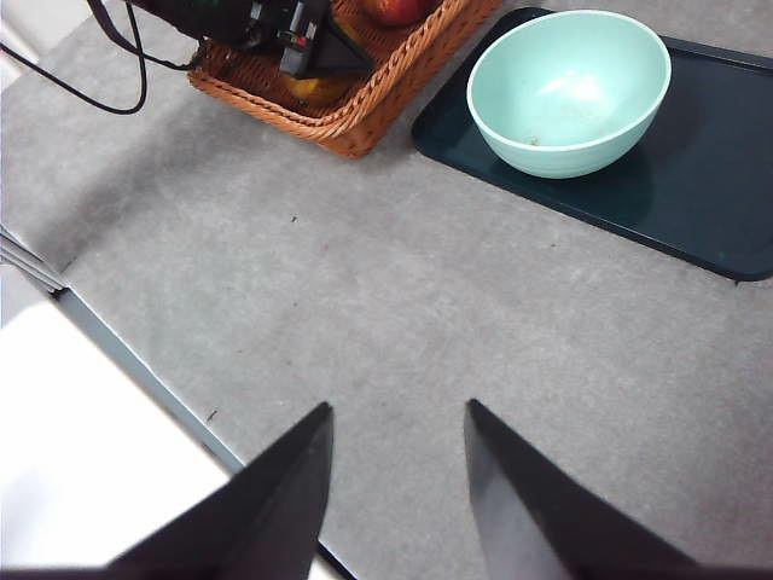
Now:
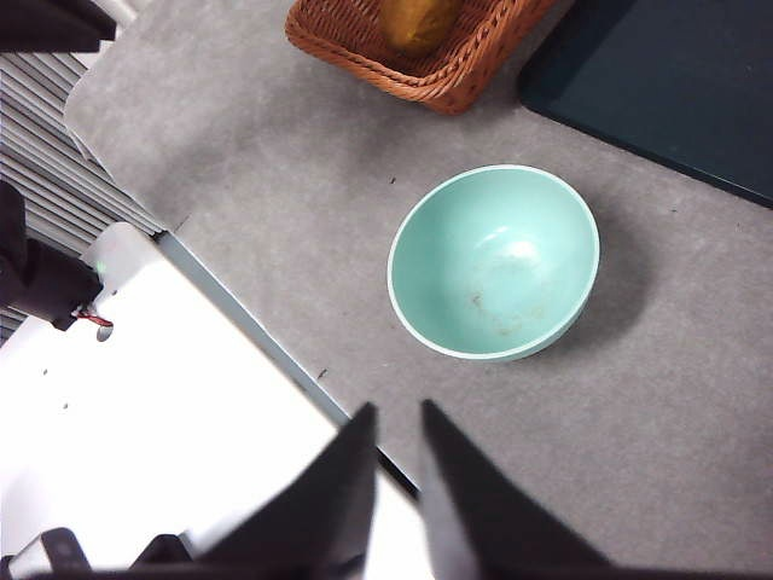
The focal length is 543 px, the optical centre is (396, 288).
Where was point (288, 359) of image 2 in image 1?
[175, 402]
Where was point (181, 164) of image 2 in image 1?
[73, 204]
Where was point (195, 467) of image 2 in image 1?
[64, 525]
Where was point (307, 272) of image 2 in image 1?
[201, 310]
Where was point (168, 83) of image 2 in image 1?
[66, 125]
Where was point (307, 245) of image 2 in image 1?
[203, 283]
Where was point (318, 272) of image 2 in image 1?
[213, 310]
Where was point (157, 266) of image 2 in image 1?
[41, 309]
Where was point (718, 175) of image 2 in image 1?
[589, 213]
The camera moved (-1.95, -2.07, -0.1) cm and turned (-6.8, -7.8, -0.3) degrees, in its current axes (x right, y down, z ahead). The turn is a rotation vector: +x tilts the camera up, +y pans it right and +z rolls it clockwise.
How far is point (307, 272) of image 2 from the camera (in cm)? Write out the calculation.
Match in image 1: (201, 310)
Lens distortion: small
With the camera's turn undone = (201, 310) rotated by (6.8, 7.8, 0.3) degrees = (281, 245)
Parallax in y = 245 - 272 = -27 px
Pixels from centre = 245 - 288 = -43 px
Depth = (focal length · move down - pixels from centre · move ahead) / parallax = (543 · (-2.07) - (-43) · (-0.1)) / (-27) = (-1124.01 - 4.3) / (-27) = -1128.31 / (-27) = 41.8 cm
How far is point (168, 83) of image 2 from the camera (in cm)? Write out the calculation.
Match in image 1: (66, 125)
Lens distortion: small
With the camera's turn undone = (66, 125) rotated by (6.8, 7.8, 0.3) degrees = (150, 65)
Parallax in x = 150 - 168 = -18 px
Pixels from centre = 150 - 396 = -246 px
Depth = (focal length · move right - pixels from centre · move ahead) / parallax = (543 · (-1.95) - (-246) · (-0.1)) / (-18) = (-1058.85 - 24.6) / (-18) = -1083.45 / (-18) = 60.2 cm
